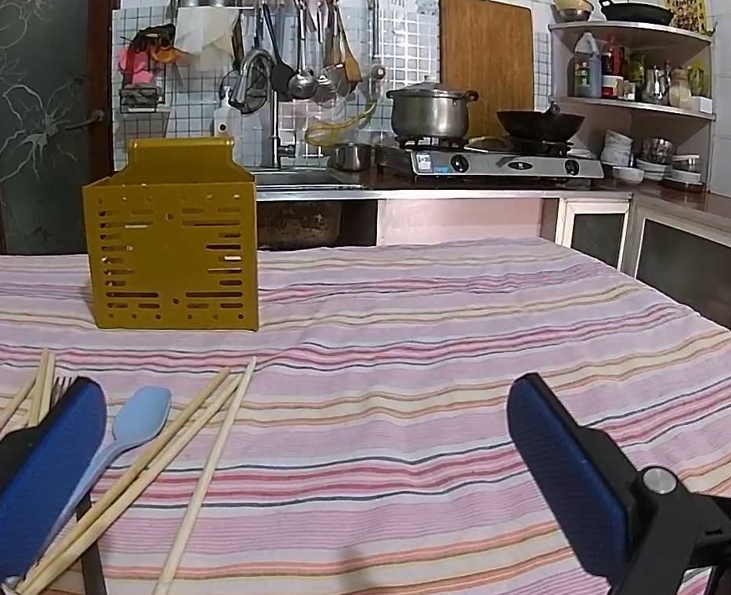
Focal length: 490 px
est. distance the surface at (691, 98) to the surface at (510, 544) = 1974 millimetres
the surface at (378, 402) vs the surface at (75, 26) farther = The surface at (75, 26)
farther object (the surface at (510, 544) | the surface at (390, 380)) = The surface at (390, 380)
the surface at (704, 243) distance from lens = 1200 millimetres
estimated depth of the surface at (363, 575) = 186 millimetres
sensor-to-surface at (691, 98) distance = 1488 millimetres
Euclidean the surface at (378, 402)–the surface at (704, 243) = 1360 millimetres
